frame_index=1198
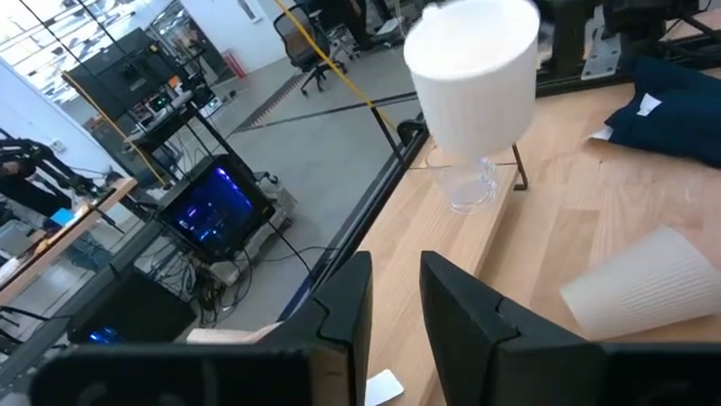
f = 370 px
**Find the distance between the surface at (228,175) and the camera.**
Estimated at 7.5 feet.

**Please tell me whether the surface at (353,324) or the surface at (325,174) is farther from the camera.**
The surface at (325,174) is farther.

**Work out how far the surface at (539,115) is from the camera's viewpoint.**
I'd estimate 2.1 feet.

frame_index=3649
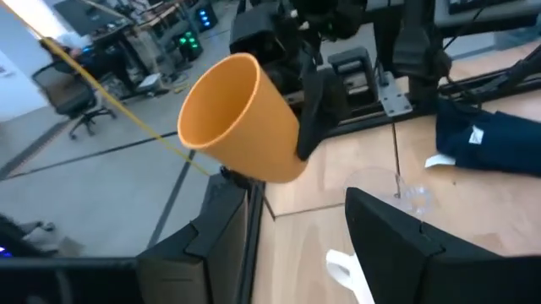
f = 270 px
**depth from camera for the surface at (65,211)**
Roughly 8.3 feet from the viewpoint.

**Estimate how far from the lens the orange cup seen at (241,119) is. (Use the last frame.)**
Roughly 0.5 feet.

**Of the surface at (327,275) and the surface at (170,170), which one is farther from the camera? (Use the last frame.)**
The surface at (170,170) is further.

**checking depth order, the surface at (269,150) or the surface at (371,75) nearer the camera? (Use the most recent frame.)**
The nearer one is the surface at (269,150).

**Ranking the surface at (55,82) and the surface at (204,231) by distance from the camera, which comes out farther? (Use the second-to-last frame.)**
That would be the surface at (55,82).

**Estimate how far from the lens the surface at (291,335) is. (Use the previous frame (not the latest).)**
Depth: 0.2 feet.

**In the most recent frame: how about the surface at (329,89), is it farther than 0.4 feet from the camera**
Yes

